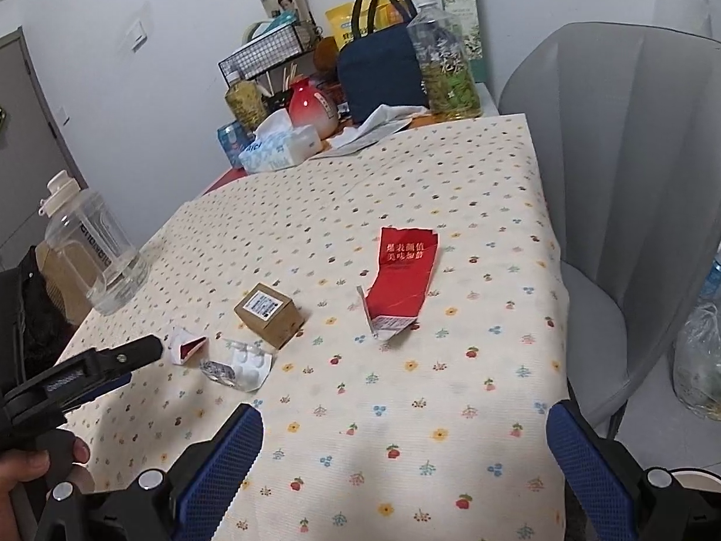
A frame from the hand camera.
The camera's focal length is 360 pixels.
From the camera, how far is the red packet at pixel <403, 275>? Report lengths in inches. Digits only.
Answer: 11
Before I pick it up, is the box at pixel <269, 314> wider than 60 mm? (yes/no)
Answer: no
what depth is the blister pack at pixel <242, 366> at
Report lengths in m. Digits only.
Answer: 0.25
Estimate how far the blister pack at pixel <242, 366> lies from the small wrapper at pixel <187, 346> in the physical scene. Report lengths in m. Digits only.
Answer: 0.07
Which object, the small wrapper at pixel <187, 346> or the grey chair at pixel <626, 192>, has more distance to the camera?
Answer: grey chair
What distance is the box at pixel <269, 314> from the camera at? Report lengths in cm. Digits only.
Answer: 25
